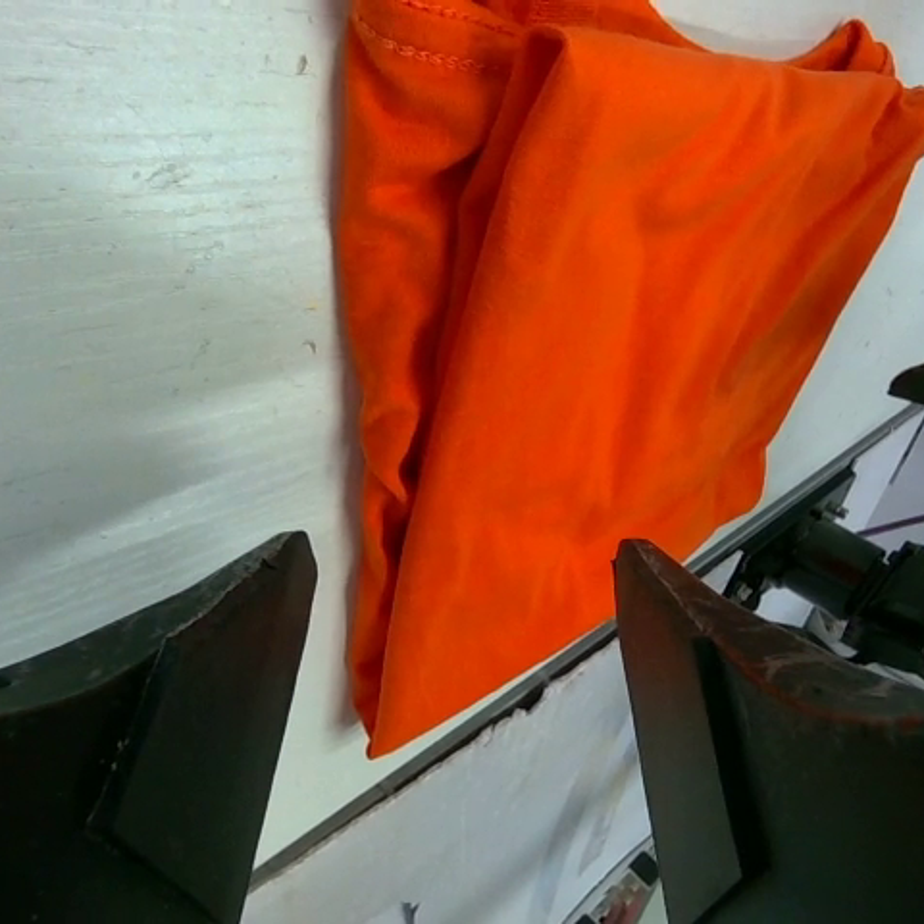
Do I correct left or right to get aligned with the orange-red t-shirt located at (618, 328)?
A. right
B. left
A

the depth at the orange-red t-shirt located at (618, 328)?
A. 3 cm
B. 22 cm
C. 6 cm
D. 11 cm
B

